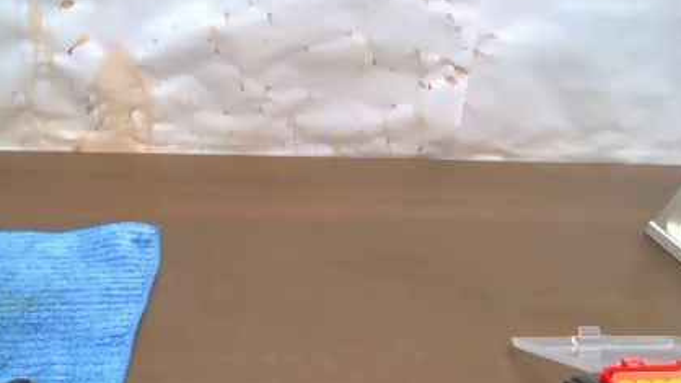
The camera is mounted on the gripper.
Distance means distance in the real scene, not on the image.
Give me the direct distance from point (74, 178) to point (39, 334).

24.3 centimetres

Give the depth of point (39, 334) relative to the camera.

32.1 centimetres

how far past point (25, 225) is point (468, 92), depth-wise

20.5 centimetres

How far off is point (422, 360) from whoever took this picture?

34.8 centimetres

